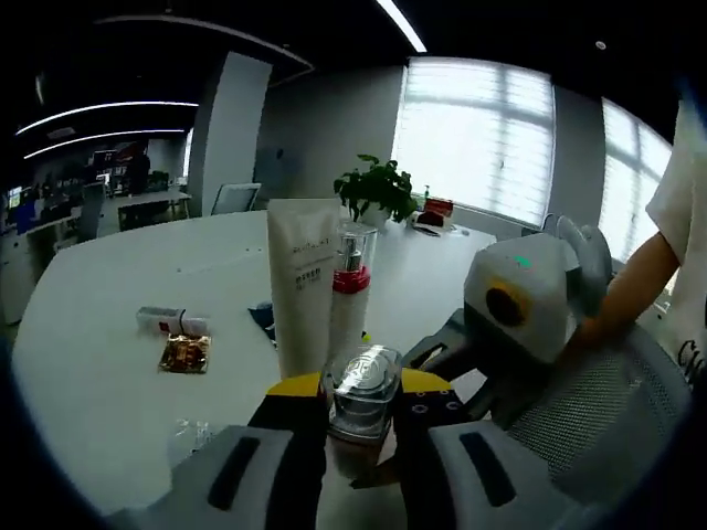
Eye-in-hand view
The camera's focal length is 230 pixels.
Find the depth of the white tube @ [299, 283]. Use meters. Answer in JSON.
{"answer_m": 0.132}

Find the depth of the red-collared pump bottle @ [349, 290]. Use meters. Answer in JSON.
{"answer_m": 0.176}

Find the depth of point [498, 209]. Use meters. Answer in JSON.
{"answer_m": 1.958}

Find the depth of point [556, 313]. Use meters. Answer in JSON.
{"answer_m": 0.071}

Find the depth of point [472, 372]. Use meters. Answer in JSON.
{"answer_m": 0.259}

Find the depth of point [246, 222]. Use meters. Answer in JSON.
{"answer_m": 0.855}

